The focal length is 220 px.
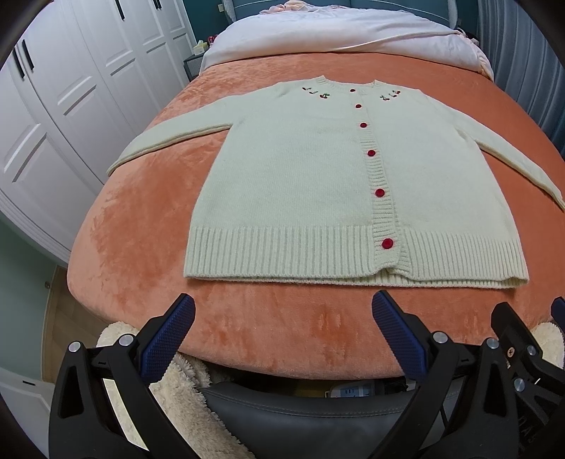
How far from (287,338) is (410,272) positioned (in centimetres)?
14.2

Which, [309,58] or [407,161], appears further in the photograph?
[309,58]

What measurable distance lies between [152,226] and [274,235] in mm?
197

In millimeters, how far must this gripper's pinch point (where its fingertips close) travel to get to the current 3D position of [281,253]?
100

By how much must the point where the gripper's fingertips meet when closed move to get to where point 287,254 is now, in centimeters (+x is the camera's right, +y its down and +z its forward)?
(0.6, -1.0, 9.9)

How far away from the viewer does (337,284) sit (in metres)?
0.215

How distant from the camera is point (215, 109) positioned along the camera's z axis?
44.1cm

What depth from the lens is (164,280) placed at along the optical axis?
243mm

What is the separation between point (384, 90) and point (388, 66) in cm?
32.4

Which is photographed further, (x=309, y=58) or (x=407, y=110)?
(x=309, y=58)

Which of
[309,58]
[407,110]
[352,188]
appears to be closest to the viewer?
[352,188]

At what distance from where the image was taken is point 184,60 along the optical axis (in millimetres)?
1244

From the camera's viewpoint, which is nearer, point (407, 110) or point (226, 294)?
point (226, 294)

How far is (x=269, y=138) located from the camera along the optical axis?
34.4cm

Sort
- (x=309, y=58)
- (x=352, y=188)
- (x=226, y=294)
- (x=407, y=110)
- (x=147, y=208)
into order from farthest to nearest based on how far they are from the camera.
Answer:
(x=309, y=58) → (x=407, y=110) → (x=147, y=208) → (x=352, y=188) → (x=226, y=294)

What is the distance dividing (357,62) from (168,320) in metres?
0.901

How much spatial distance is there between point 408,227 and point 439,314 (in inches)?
4.19

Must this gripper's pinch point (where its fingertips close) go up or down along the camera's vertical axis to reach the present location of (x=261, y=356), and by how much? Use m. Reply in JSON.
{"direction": "down", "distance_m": 0.094}

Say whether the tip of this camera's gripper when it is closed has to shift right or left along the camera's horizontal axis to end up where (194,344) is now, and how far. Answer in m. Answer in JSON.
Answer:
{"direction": "left", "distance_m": 0.098}

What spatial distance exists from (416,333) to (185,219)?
0.297m

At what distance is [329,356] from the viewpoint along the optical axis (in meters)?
0.187

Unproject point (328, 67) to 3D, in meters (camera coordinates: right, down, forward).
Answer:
(0.157, -0.550, 0.571)

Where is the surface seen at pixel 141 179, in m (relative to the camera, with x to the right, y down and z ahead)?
(-0.283, -0.103, 0.364)

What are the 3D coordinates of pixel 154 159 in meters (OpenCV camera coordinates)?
(-0.276, -0.156, 0.396)

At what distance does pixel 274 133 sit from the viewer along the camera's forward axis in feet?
1.150

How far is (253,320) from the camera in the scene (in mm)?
211

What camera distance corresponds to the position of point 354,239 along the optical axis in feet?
0.738
